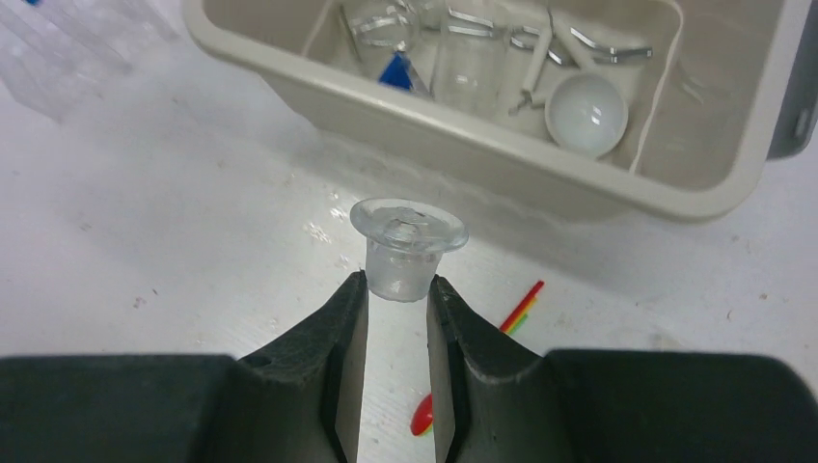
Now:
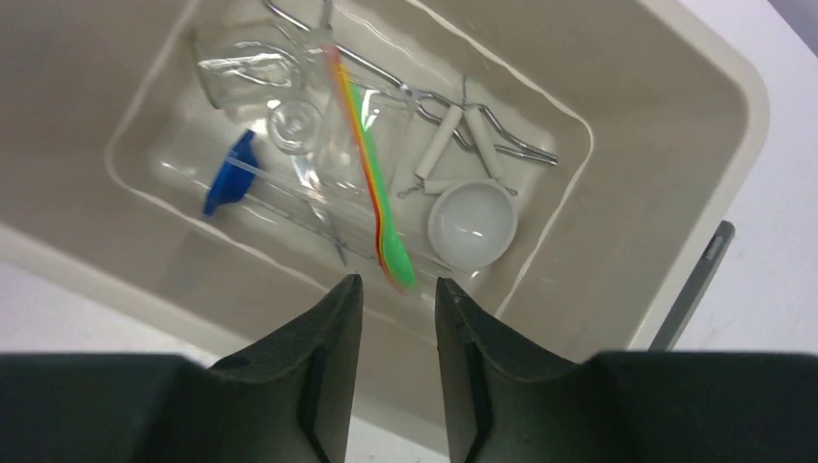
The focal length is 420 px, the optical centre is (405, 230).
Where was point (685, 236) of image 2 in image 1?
out of view
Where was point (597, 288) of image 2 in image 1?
[721, 77]
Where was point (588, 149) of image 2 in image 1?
[678, 23]
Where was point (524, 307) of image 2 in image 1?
[653, 156]
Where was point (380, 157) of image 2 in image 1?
[488, 82]
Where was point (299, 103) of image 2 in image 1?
[416, 53]
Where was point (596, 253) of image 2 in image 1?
[711, 64]
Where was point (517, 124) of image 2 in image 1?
[605, 34]
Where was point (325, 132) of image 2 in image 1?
[439, 71]
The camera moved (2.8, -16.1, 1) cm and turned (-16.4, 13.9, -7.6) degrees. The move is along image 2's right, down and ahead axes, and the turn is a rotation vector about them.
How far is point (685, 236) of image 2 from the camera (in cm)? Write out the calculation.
In image 1: out of view, so can't triangulate
Depth ≈ 19.0 cm
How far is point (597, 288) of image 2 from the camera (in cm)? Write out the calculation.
In image 1: (721, 77)
Lens distortion: small
Corrected for the turn = (721, 77) rotated by (16.4, -13.9, 7.6) degrees = (637, -3)
Disparity in y = -3 - 288 = -291 px
Pixels from centre = -3 - 230 = -233 px
Depth = (focal length × move down - pixels from centre × move ahead) / disparity = (420 × (-16.1) - (-233) × 1) / (-291) = (-6762 - (-233)) / (-291) = -6529 / (-291) = 22.4 cm
